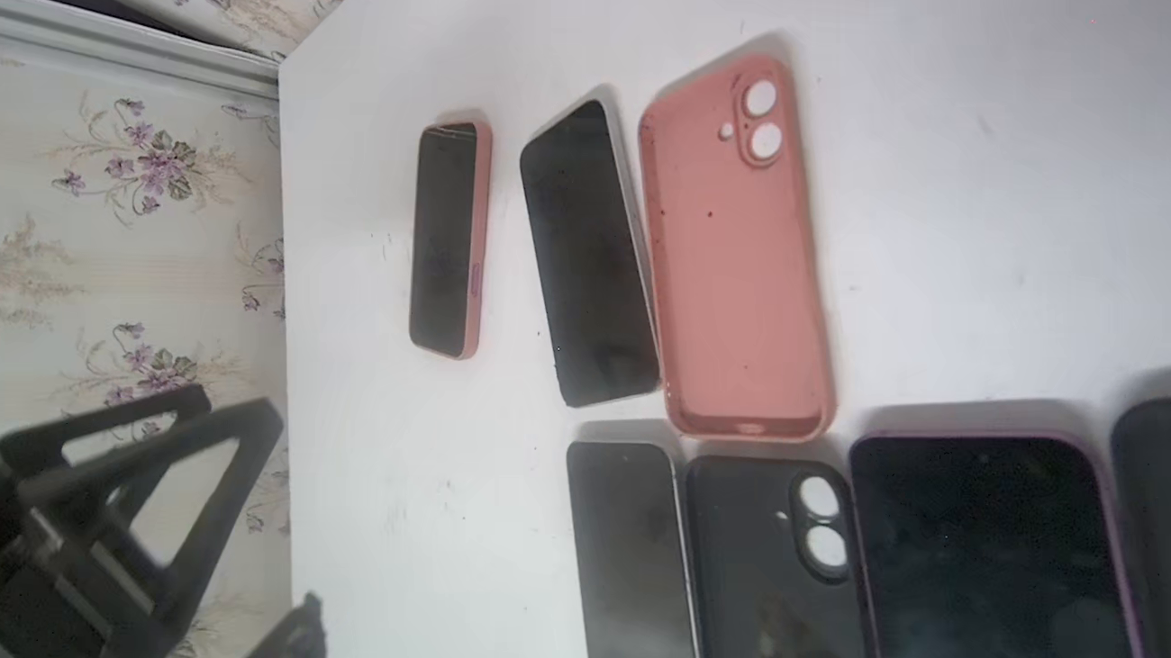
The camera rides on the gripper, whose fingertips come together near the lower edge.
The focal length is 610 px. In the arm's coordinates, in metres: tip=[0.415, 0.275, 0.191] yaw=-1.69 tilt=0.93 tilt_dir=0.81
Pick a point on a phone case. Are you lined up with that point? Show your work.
Phone case: pixel (742, 347)
Where the gripper would land if it went straight down: (900, 463)
Error right in the image ≈ -0.063 m
Error up in the image ≈ 0.036 m
Image right, in the arm's axes = (cos(yaw), sin(yaw)) = (cos(-1.69), sin(-1.69)) = (-0.119, -0.993)
Image up, in the arm's axes = (-sin(yaw), cos(yaw)) = (0.993, -0.119)
Move = error right * image right + error up * image up = -0.063 * (-0.119, -0.993) + 0.036 * (0.993, -0.119) = (0.043, 0.058) m
Target = tip + move = (0.415, 0.275) + (0.043, 0.058) = (0.458, 0.333) m
Length of the move = sqrt(0.043^2 + 0.058^2) = 0.072 m
Lined up (within 0.02 m)? 0.072 >= 0.02, so no
